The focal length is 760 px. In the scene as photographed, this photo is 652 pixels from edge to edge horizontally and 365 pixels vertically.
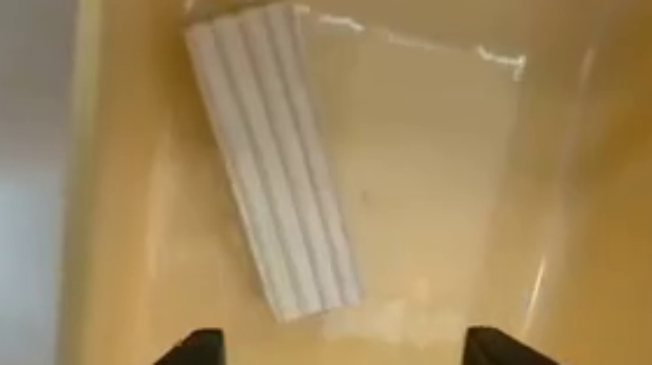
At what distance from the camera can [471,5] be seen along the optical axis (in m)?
0.190

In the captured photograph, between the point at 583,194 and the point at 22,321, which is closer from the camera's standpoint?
the point at 22,321

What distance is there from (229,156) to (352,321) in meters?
0.062

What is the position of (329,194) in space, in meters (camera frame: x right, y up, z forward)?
(0.001, -0.003, 0.178)

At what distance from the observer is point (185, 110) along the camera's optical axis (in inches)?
7.00

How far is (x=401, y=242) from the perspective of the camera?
20.1 centimetres

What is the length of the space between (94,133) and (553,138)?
0.140 metres

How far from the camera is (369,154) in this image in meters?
0.192

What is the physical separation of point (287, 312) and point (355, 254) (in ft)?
0.088

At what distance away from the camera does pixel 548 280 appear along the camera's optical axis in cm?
21.6

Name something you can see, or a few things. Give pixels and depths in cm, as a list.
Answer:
- plain wooden bar [273,168]: 17.2 cm

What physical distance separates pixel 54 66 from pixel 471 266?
119 millimetres

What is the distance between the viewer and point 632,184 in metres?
0.199

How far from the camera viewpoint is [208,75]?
164 mm

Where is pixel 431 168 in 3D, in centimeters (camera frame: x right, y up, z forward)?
(2.7, 0.3, 19.8)

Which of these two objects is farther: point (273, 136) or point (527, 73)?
point (527, 73)

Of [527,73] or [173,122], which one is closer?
[173,122]

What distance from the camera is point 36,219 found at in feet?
0.581
